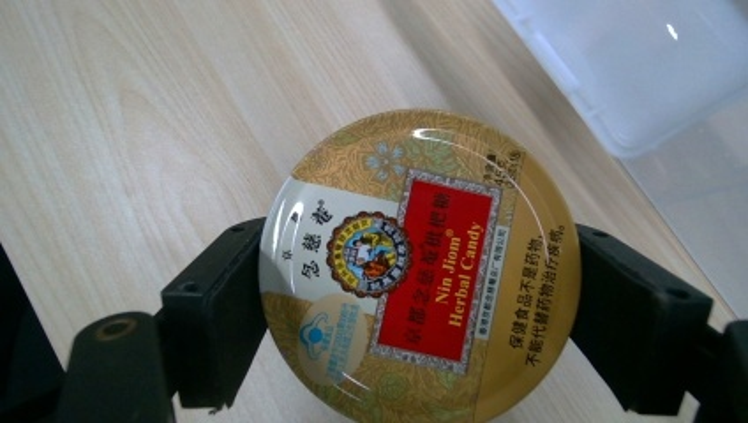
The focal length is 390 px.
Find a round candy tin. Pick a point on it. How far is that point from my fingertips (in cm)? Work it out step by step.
Where the fingertips would meet: pixel (403, 233), depth ≈ 11.2 cm
Round candy tin: pixel (418, 258), depth ≈ 7.8 cm
Forward = object depth - fingertip depth = 7.8 - 11.2 = -3.4 cm
Right of the fingertips ≈ 0.0 cm
Down from the fingertips ≈ 0.3 cm
Distance = √(forward² + right² + down²) = √((-3.4)² + 0.0² + 0.3²) = 3.4 cm
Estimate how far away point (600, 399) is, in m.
0.145
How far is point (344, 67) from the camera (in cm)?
16.5
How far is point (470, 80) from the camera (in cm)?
16.5
